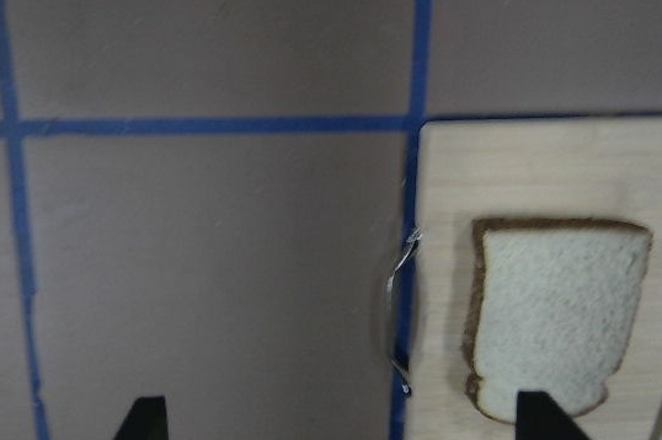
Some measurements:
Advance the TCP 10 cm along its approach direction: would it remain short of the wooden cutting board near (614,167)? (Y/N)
Y.

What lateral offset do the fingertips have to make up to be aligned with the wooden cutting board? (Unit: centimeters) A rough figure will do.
Right: 18 cm.

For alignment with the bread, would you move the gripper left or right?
Right.

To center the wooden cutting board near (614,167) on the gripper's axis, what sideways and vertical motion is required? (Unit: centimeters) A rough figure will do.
Right: 18 cm, up: 6 cm.

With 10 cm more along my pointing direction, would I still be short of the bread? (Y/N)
Y.

